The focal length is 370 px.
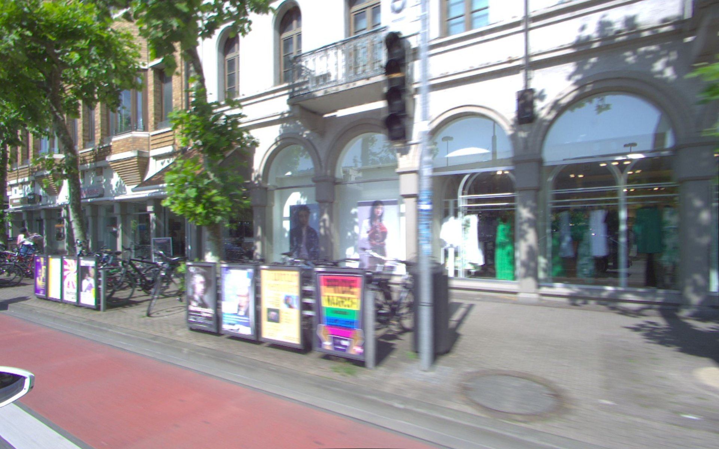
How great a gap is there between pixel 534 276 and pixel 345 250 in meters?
5.17

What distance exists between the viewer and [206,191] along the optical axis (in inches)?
279

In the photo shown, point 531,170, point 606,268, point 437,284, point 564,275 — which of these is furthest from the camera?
point 606,268

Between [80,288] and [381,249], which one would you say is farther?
[381,249]

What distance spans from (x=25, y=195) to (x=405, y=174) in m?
23.7

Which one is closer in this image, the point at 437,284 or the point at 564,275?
the point at 437,284

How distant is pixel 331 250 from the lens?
9816 mm

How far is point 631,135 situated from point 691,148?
1.04m

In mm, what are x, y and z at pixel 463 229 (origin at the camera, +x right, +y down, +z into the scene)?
(2506, -30, 8946)

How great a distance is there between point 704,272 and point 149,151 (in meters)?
16.2

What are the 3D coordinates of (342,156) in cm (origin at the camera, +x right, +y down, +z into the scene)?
(-46, -193, 987)

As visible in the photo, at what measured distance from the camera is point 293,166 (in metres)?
11.1

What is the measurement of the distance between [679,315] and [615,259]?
2.87 m

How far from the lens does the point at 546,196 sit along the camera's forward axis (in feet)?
27.4

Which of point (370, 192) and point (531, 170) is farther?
point (370, 192)

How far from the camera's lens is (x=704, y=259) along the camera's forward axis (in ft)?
19.1

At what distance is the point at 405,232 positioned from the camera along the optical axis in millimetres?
8508

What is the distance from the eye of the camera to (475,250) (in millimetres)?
8543

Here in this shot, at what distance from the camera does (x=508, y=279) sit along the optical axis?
8316 millimetres

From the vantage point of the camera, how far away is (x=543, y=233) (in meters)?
8.36

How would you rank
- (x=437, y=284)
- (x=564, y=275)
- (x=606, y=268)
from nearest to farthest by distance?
(x=437, y=284) → (x=564, y=275) → (x=606, y=268)

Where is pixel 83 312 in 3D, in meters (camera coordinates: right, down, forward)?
(-5.23, 1.47, 6.95)

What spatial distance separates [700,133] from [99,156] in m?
19.9
